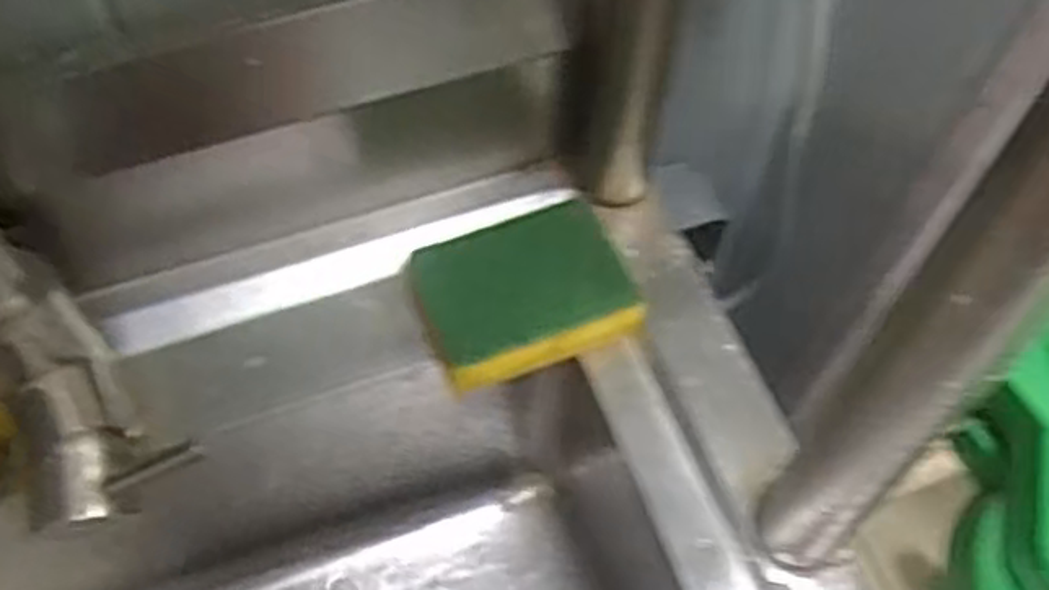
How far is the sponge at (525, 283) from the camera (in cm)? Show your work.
Endpoints: (423, 329), (620, 259)
Actual span: about 10.3 cm
Apparent span = sqrt((620 - 423)^2 + (329 - 259)^2) = 209 px
Focal length: about 1040 px
Depth = focal length * actual span / apparent span = 1040 * 10.3 / 209 = 51.3 cm
